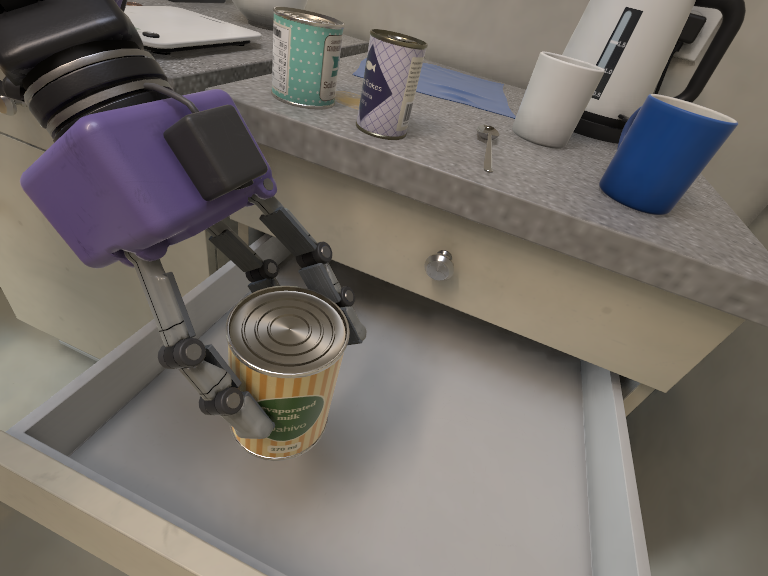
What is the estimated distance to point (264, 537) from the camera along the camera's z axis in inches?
14.18

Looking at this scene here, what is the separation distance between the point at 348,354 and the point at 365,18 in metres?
0.739

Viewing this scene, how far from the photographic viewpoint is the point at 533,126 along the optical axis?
505mm

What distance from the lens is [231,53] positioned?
0.554m

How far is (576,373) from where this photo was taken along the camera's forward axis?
1.996ft

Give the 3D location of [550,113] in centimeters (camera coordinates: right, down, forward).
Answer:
(20.5, -21.5, 48.8)

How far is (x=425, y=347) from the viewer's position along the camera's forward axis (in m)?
0.585

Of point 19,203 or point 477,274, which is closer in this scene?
point 477,274

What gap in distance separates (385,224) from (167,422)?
0.323m

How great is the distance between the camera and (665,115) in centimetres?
35.8

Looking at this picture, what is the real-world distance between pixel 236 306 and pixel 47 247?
758mm

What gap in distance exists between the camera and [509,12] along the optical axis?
76.3 cm

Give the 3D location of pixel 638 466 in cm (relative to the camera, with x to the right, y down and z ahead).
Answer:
(55.2, 38.7, 85.9)

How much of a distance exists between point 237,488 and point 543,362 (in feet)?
1.500

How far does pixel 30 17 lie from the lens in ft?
0.558

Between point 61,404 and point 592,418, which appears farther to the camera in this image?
point 592,418

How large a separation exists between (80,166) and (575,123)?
52.5cm

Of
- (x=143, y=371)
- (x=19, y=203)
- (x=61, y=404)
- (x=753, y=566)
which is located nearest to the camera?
(x=61, y=404)

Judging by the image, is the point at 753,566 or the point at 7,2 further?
the point at 753,566

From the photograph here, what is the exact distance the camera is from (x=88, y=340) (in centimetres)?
91.5

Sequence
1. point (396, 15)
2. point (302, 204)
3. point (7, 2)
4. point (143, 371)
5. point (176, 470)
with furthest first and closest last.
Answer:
point (396, 15) > point (302, 204) > point (143, 371) > point (176, 470) > point (7, 2)

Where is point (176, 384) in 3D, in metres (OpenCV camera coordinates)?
(-0.240, 0.112, 0.458)

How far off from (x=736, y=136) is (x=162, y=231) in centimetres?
98.8
